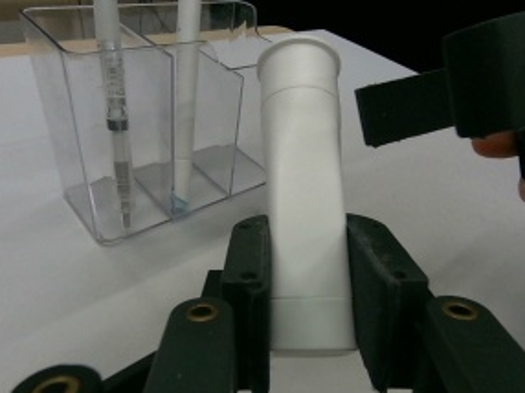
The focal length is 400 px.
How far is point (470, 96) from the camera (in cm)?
9.1
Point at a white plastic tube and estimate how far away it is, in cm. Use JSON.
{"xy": [298, 65], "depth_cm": 10.2}
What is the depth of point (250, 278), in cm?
7.1
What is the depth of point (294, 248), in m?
0.084
